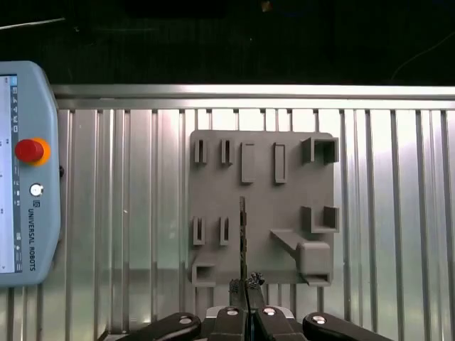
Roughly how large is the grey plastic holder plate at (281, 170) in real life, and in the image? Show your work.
Actual size ≈ 20.1 cm
Opposite edges: (190, 208), (338, 210)
Size in the image = √((338 - 190)² + (210 - 208)²) = 148 px
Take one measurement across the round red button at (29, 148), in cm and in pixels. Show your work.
Actual size ≈ 2.7 cm
Opposite edges: (29, 139), (29, 161)
Size in the image = 161 - 139 = 22 px
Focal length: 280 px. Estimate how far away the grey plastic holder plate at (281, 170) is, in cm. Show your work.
Distance = focal length × actual size / size in the image = 280 × 20.1 / 148 = 38.0 cm
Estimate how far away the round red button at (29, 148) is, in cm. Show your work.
Distance = focal length × actual size / size in the image = 280 × 2.7 / 22 = 34.4 cm
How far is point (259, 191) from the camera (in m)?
0.40
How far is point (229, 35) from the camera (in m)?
1.25
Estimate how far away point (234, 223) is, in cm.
39.9
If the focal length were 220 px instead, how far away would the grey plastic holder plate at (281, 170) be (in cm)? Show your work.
Distance = focal length × actual size / size in the image = 220 × 20.1 / 148 = 29.9 cm
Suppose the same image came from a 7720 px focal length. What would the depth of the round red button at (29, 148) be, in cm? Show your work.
Distance = focal length × actual size / size in the image = 7720 × 2.7 / 22 = 947.5 cm
